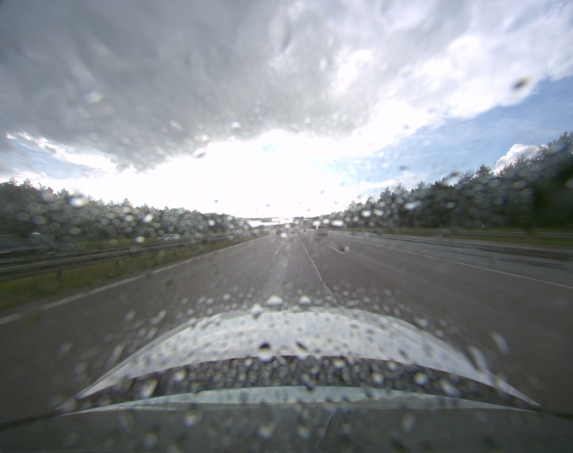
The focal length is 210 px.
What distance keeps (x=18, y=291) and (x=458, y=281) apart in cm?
1093

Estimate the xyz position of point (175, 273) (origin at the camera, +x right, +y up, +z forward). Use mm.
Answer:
(-4026, -1678, 7532)

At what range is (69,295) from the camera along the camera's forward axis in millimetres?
5333

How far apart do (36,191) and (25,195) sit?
21.1 ft

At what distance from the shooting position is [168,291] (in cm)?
534

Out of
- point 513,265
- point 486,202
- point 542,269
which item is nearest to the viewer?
point 542,269

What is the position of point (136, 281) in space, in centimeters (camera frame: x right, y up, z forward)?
(-468, -169, 651)

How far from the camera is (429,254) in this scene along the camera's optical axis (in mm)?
10932

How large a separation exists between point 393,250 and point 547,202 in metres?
18.3

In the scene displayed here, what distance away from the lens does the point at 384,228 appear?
54775 millimetres

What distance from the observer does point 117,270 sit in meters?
7.45

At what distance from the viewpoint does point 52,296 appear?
16.9 ft

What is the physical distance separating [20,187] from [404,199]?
83.5m

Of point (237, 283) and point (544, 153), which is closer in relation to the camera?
point (237, 283)

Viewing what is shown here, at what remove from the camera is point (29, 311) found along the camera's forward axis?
418 centimetres

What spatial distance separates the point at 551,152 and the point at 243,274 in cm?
3052

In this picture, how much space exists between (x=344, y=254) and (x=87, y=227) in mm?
74293

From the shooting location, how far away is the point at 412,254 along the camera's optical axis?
1163 centimetres

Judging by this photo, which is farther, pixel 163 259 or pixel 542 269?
pixel 163 259

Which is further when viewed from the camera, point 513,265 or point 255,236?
point 255,236

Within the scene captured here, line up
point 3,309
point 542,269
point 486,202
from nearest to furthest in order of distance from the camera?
point 3,309 < point 542,269 < point 486,202

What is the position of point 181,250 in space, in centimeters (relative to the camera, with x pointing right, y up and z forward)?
(-721, -167, 1418)

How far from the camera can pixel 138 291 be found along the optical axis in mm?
5346
